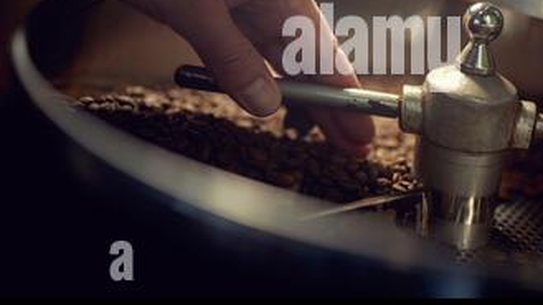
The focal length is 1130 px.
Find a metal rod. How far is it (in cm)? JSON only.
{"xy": [306, 93], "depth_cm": 47.5}
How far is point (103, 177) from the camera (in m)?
0.432
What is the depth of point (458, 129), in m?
0.454
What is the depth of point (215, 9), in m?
0.495
